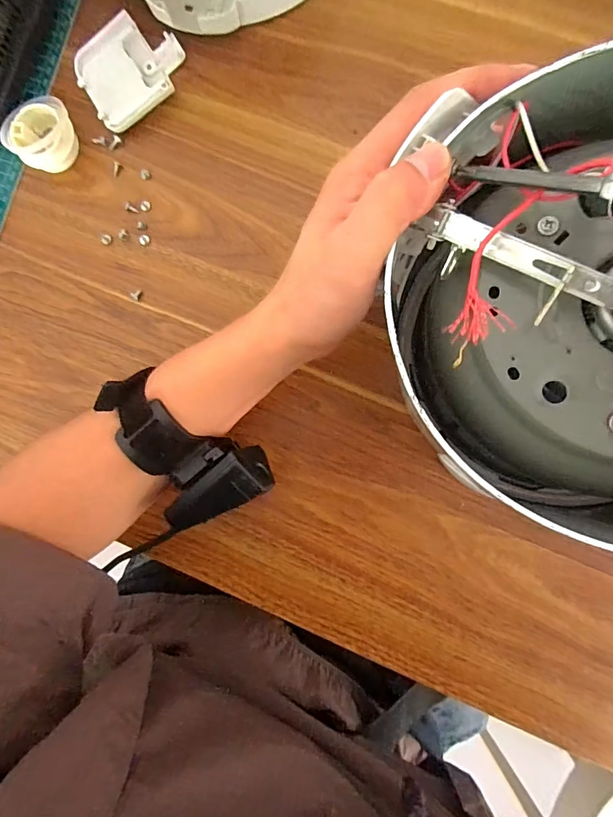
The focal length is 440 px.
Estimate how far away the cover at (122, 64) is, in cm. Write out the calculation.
Endpoints: (90, 100), (172, 34)
Actual span ≈ 8.2 cm
Span in pixels = √((172 − 90)² + (100 − 34)²) = 105 px
Distance from the camera = focal length × actual span / span in pixels = 440 × 8.2 / 105 = 34.4 cm
